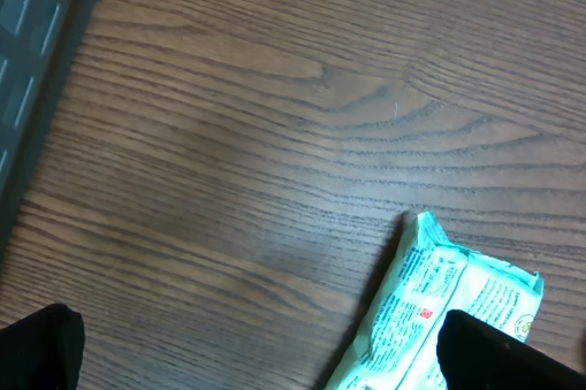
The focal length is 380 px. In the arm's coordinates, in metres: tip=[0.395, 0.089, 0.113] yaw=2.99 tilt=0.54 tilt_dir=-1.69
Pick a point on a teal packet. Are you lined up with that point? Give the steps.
Teal packet: pixel (443, 278)
Going straight down, the gripper lands at: (257, 270)
Gap right in the image ≈ 0.091 m
Gap up in the image ≈ 0.001 m
Image right, in the arm's axes = (cos(yaw), sin(yaw)) = (cos(2.99), sin(2.99)) = (-0.989, 0.151)
Image up, in the arm's axes = (-sin(yaw), cos(yaw)) = (-0.151, -0.989)
Move = gap right × image right + gap up × image up = 0.091 × (-0.989, 0.151) + 0.001 × (-0.151, -0.989) = (-0.090, 0.013) m
Goal = tip + move = (0.395, 0.089) + (-0.090, 0.013) = (0.305, 0.102) m
Length of the move = √((-0.090)² + 0.013²) = 0.091 m
Lined up (within 0.02 m)? 0.091 ≥ 0.02, so no
